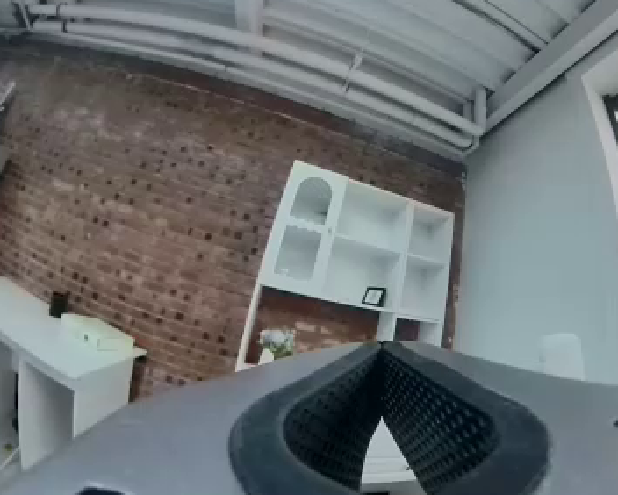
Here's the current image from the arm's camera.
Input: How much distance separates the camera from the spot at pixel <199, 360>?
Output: 1.43 meters.
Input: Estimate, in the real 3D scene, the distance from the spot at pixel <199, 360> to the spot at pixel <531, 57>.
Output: 2.75 meters.
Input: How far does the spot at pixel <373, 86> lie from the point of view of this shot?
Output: 1.37 meters.
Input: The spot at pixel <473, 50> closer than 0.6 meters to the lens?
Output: No.
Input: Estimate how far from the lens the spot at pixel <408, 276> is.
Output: 1.52 meters.
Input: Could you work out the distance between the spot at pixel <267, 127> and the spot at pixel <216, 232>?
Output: 0.77 meters.
